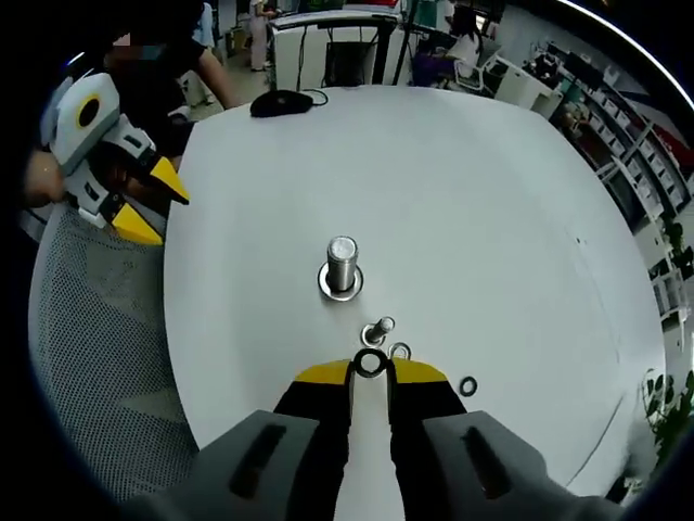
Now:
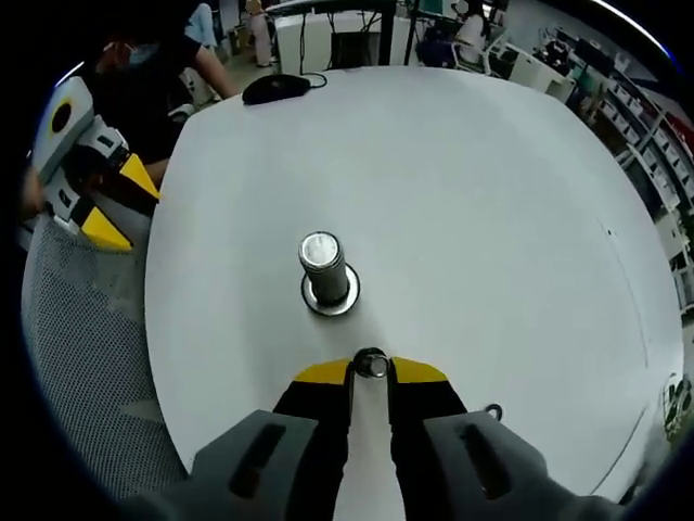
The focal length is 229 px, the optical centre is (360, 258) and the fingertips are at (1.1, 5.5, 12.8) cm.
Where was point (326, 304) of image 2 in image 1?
[337, 291]
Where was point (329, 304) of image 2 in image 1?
[339, 291]
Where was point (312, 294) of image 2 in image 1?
[326, 282]
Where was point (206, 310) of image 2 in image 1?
[227, 299]
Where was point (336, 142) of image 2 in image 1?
[339, 159]
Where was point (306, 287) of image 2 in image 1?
[321, 275]
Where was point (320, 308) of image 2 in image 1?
[331, 294]
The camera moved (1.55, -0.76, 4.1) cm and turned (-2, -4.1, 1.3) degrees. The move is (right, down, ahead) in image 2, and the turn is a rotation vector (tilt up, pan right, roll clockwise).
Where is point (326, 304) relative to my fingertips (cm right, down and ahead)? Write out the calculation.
In image 1: (337, 291)
Lens distortion: small
Corrected for the turn = (337, 291) rotated by (2, 4.1, -1.3) degrees = (354, 283)
Disparity in x = 354 - 326 = 28 px
Pixels from centre = 354 - 360 = -6 px
Depth = (focal length * move right - pixels from centre * move ahead) / disparity = (229 * 1.55 - (-6) * 4.1) / 28 = (354.95 - (-24.6)) / 28 = 379.55 / 28 = 13.6 cm
Right of the camera = (x - centre x) * depth / focal length = (326 - 360) * 13.6 / 229 = -2.0 cm
Down from the camera = (y - centre y) * depth / focal length = (304 - 258) * 13.6 / 229 = 2.7 cm
From the fingertips = (right, down, depth) - fingertips = (-2.0, 2.7, 13.6) - (1.1, 5.5, 12.8) = (-3.1, -2.8, 0.8) cm
If I closed now, would that point be between the fingertips? no
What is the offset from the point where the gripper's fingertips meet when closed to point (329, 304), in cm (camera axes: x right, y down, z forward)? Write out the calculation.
In image 1: (339, 291)
Lens distortion: small
Corrected for the turn = (339, 291) rotated by (2, 4.1, -1.3) degrees = (356, 283)
Disparity in x = 356 - 329 = 27 px
Pixels from centre = 356 - 360 = -4 px
Depth = (focal length * move right - pixels from centre * move ahead) / disparity = (229 * 1.55 - (-4) * 4.1) / 27 = (354.95 - (-16.4)) / 27 = 371.35 / 27 = 13.8 cm
Right of the camera = (x - centre x) * depth / focal length = (329 - 360) * 13.8 / 229 = -1.9 cm
Down from the camera = (y - centre y) * depth / focal length = (304 - 258) * 13.8 / 229 = 2.8 cm
From the fingertips = (right, down, depth) - fingertips = (-1.9, 2.8, 13.8) - (1.1, 5.5, 12.8) = (-3.0, -2.7, 1.0) cm
If I closed now, would that point be between the fingertips? no
